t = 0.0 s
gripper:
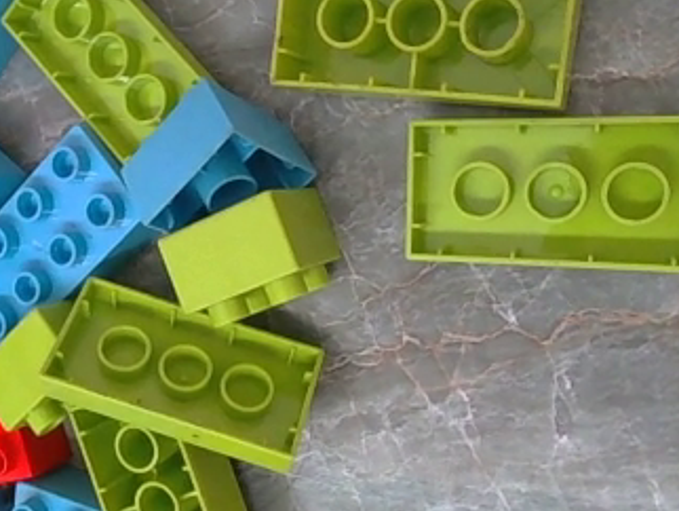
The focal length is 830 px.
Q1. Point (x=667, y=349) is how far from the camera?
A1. 18.9 centimeters.

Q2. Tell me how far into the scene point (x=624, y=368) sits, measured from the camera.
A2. 19.3 centimeters.

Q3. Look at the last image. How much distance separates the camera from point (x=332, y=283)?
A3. 21.3 centimeters.

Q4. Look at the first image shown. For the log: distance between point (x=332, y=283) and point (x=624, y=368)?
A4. 7.2 centimeters.

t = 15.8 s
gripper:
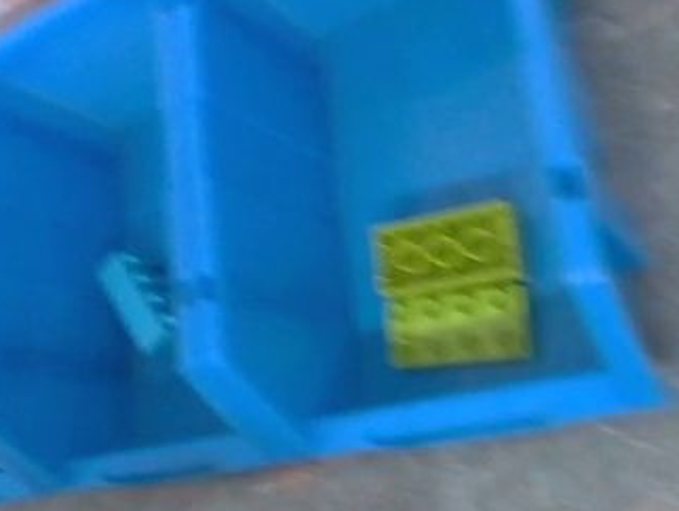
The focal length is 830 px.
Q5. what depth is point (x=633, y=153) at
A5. 36.5 centimeters.

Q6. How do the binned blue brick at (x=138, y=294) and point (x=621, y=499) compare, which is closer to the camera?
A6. Point (x=621, y=499).

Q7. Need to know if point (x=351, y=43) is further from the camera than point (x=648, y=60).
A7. Yes.

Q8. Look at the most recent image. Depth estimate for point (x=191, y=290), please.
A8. 32.7 centimeters.

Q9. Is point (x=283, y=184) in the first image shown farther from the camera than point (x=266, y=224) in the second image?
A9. No.

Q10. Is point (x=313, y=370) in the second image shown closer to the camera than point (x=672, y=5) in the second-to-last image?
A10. No.

